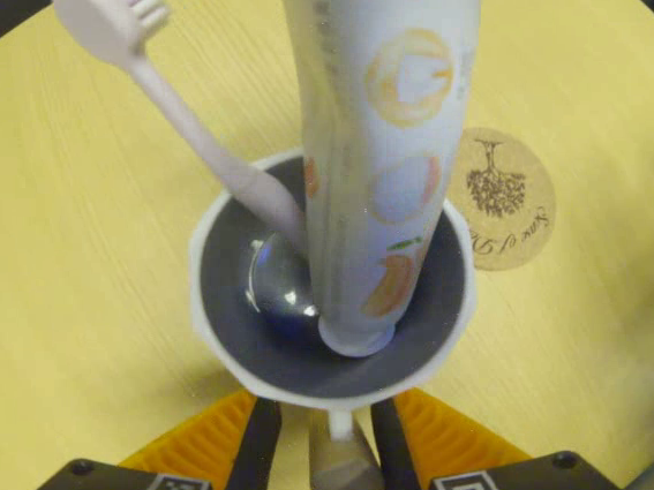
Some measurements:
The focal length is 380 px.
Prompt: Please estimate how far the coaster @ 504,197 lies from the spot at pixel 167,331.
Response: 26 cm.

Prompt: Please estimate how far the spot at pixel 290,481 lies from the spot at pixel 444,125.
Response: 26 cm.

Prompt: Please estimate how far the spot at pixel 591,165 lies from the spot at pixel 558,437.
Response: 27 cm.

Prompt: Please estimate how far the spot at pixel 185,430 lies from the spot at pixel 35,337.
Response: 20 cm.

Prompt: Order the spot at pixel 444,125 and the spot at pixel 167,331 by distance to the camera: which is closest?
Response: The spot at pixel 444,125.

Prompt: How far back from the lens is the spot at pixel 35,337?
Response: 20 cm.

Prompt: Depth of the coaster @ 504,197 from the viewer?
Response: 25 cm.

